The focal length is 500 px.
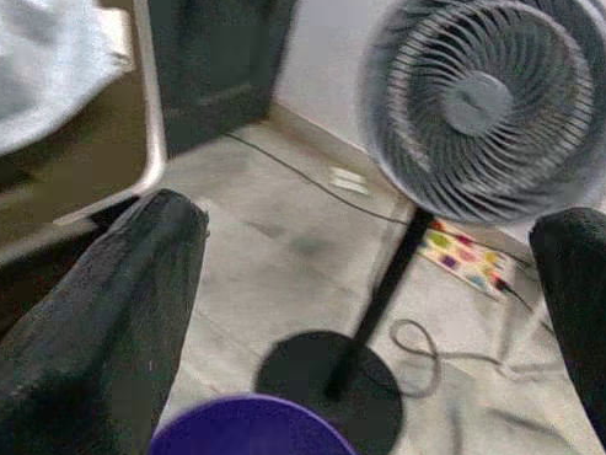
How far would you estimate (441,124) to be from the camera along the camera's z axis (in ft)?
1.68

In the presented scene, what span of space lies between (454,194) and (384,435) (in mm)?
581

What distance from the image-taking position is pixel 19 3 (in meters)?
0.32

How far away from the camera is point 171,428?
568 millimetres

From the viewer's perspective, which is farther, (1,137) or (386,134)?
(386,134)

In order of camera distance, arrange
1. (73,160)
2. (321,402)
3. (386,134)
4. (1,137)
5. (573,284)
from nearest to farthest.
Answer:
1. (573,284)
2. (1,137)
3. (73,160)
4. (386,134)
5. (321,402)

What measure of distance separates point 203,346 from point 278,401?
1.370ft

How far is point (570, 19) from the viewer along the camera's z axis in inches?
16.75

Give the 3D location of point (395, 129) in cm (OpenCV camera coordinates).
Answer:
(10.4, -11.1, 54.5)

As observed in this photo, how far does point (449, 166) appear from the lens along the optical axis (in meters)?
0.52

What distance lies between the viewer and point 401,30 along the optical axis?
0.50m

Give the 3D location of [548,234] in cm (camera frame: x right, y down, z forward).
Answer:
(4.8, 0.1, 9.3)

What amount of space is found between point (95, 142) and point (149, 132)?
2.49 inches

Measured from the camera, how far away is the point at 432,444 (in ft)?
3.14

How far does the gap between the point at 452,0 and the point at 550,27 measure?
0.10 metres

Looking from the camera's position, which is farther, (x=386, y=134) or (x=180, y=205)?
(x=386, y=134)

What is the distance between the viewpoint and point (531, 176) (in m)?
0.48
